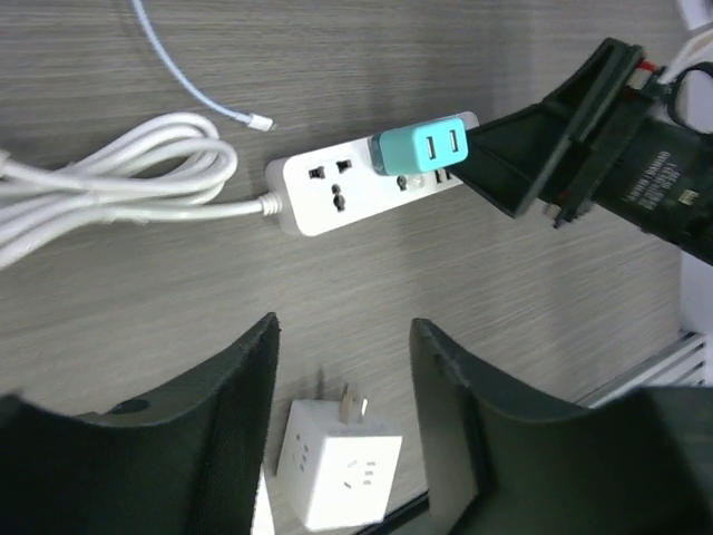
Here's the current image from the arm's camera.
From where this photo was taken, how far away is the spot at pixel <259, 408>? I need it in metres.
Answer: 0.112
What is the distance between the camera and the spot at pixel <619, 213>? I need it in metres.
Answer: 0.254
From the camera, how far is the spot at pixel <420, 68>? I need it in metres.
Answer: 0.326
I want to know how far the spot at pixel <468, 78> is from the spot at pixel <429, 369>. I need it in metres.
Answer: 0.306
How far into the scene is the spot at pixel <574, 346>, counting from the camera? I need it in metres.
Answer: 0.473
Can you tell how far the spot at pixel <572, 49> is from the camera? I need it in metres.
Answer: 0.408
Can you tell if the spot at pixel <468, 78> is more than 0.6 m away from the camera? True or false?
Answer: false
